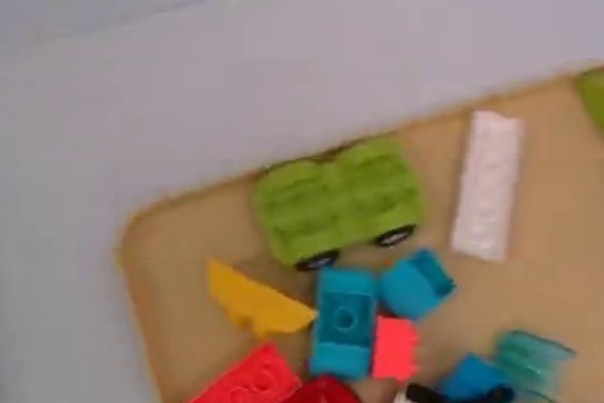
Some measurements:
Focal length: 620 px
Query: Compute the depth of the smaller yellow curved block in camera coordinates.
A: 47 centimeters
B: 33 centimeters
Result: B: 33 centimeters
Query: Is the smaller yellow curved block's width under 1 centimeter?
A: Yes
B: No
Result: B: No
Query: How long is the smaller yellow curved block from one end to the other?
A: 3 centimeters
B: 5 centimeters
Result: B: 5 centimeters
